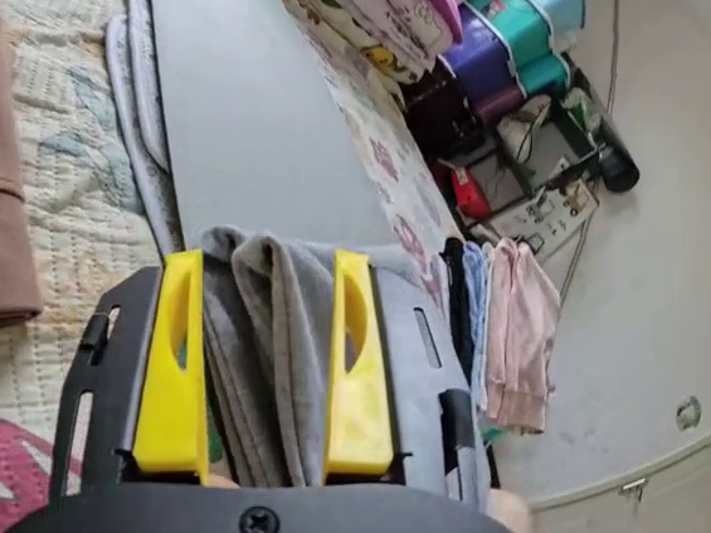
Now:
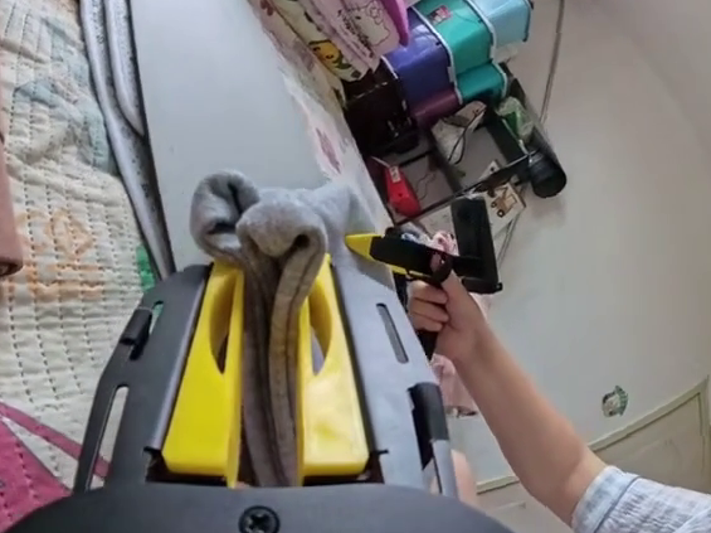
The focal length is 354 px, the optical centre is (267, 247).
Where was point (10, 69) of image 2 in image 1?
[35, 125]
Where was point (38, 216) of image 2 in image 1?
[62, 261]
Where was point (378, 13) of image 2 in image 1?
[427, 12]
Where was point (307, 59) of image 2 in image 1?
[361, 66]
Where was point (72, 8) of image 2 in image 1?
[97, 52]
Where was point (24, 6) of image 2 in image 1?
[47, 60]
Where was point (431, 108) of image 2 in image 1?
[494, 106]
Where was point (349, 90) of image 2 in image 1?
[407, 92]
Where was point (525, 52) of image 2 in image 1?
[584, 39]
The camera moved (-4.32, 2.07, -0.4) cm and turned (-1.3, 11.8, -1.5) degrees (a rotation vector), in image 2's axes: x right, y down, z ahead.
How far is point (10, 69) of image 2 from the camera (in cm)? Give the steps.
In image 1: (35, 125)
Lens distortion: too large to triangulate
Depth: about 20.4 cm
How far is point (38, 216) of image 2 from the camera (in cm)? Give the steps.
In image 1: (62, 261)
Lens distortion: too large to triangulate
Depth: about 19.9 cm
